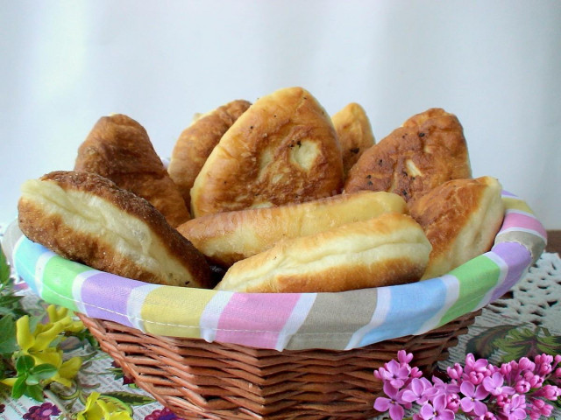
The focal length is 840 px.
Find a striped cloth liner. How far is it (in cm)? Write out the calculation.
Position in the image: (292, 310)
Edges: (46, 301), (537, 257)
Span in the image = sqrt((537 - 46)^2 + (301 - 257)^2) = 493 px
Actual span: about 21.2 cm
Distance = focal length * actual span / span in the image = 840 * 21.2 / 493 = 36.1 cm
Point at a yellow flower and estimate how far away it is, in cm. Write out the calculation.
Position in the image: (45, 343)
Edges: (26, 315), (71, 384)
Span in the image = sqrt((71 - 26)^2 + (384 - 315)^2) = 82 px
Actual span: about 4.5 cm
Distance = focal length * actual span / span in the image = 840 * 4.5 / 82 = 46.1 cm
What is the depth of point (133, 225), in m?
0.409
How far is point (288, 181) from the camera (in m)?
0.529
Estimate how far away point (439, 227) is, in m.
0.440
